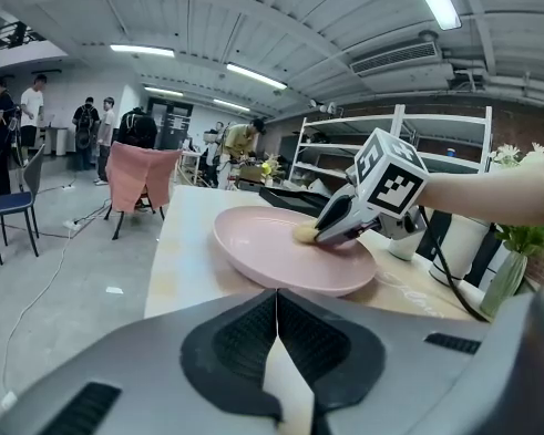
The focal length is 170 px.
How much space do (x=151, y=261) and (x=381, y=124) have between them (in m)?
3.014

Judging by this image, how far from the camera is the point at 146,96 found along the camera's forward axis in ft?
13.015

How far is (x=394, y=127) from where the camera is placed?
1.486 meters

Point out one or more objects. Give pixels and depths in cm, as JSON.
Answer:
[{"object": "sponge", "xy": [307, 234], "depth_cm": 29.2}]

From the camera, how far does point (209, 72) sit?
3198 mm

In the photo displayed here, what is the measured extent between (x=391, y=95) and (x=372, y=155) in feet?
10.118

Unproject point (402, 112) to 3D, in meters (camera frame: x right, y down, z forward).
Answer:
(1.491, -1.181, 1.393)

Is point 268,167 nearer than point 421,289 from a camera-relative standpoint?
No

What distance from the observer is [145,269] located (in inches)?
42.34

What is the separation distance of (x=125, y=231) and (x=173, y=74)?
15.581 ft

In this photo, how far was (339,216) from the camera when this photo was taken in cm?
29.0

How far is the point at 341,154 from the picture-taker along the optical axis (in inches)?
113.13

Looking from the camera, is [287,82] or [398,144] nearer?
[398,144]

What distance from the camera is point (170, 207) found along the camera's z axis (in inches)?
12.35

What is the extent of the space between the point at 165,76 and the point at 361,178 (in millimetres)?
6136

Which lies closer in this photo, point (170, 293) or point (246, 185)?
point (170, 293)

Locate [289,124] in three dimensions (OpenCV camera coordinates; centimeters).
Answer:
(50.4, -266.0, 434.6)

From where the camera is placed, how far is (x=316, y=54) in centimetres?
199.2
